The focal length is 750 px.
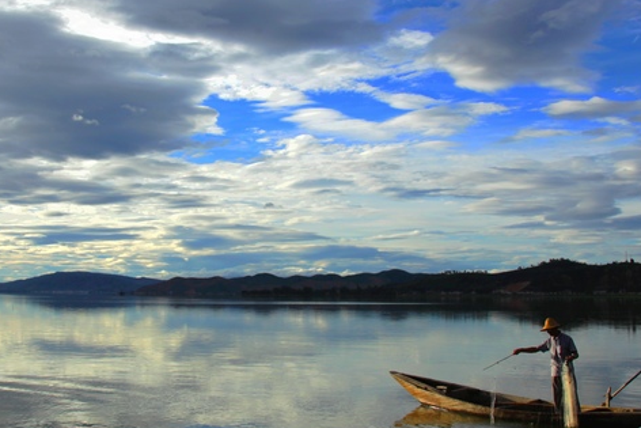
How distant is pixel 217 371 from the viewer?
3016cm

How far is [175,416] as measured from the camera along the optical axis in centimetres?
1980

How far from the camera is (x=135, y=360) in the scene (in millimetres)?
34010

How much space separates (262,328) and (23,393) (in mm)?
39845

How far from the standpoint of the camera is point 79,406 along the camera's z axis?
20861mm

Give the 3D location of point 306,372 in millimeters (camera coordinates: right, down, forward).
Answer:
(-673, 6243, 29938)

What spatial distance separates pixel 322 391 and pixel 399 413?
428 cm

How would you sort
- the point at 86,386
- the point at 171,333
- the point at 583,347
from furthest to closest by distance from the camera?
the point at 171,333
the point at 583,347
the point at 86,386

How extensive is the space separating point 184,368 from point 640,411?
59.3 ft

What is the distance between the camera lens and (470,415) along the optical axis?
20.5 m

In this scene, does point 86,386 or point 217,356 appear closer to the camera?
point 86,386

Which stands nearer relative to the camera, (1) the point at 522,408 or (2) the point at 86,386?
(1) the point at 522,408

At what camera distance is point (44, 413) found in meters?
19.6

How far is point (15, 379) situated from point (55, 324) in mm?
40259

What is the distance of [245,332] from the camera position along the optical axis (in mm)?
56559

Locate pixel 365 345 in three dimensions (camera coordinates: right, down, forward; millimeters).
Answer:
(2423, 7582, 44233)

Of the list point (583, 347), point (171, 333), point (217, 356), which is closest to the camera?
point (217, 356)

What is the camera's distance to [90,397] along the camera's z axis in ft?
74.6

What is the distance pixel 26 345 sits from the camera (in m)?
40.3

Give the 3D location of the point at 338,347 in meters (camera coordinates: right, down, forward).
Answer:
(0.86, 7.51, 43.15)

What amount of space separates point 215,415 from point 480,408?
6.89 metres

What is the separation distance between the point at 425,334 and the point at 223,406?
35454 mm
